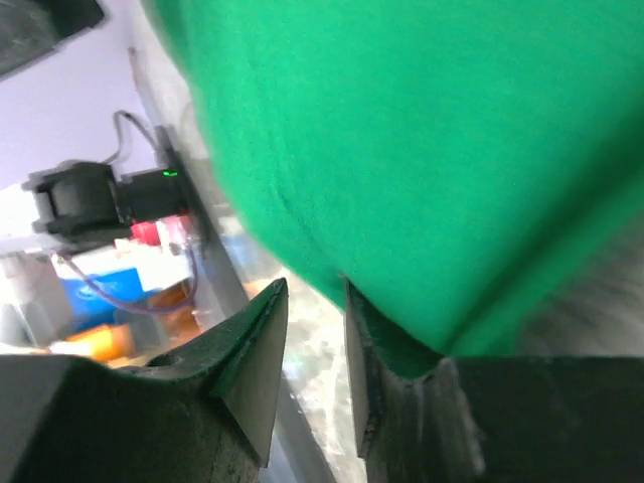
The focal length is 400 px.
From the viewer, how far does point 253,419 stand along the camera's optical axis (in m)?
0.085

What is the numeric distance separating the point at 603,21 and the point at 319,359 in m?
0.203

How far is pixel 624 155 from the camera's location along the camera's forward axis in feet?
0.214

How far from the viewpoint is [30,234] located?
0.402 meters

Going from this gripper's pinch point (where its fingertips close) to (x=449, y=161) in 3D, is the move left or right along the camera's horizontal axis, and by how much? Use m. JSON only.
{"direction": "right", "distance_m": 0.034}

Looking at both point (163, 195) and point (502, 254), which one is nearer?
point (502, 254)

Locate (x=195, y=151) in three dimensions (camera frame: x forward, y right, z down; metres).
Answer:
(0.399, -0.136, -0.090)

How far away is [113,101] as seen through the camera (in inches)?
26.45

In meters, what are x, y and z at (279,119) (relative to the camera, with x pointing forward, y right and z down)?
(0.152, -0.020, -0.046)

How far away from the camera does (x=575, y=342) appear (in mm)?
81

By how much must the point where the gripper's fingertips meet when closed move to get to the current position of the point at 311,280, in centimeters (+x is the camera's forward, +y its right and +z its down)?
(0.8, -0.2, -0.2)

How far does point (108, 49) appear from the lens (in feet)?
2.009

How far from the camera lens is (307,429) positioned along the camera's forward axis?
301mm

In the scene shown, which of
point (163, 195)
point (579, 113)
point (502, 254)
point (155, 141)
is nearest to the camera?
point (579, 113)

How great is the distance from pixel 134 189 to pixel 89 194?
0.047 m

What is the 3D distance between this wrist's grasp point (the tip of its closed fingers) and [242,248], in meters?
0.189

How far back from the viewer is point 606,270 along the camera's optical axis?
72 mm

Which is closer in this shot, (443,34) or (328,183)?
(443,34)

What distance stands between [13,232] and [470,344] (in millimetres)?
465

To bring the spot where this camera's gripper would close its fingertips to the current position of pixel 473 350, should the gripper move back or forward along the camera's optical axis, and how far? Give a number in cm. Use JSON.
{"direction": "back", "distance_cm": 4.6}

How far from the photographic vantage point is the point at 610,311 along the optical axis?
2.88 inches

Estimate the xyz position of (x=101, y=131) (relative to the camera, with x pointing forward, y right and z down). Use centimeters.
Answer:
(69.8, -40.7, -19.3)

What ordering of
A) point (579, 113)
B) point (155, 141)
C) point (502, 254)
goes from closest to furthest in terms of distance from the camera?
point (579, 113), point (502, 254), point (155, 141)

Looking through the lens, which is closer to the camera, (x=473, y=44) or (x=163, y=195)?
(x=473, y=44)

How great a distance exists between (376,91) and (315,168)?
42 millimetres

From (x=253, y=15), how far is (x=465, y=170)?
0.109m

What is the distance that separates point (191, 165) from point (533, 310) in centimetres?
41.7
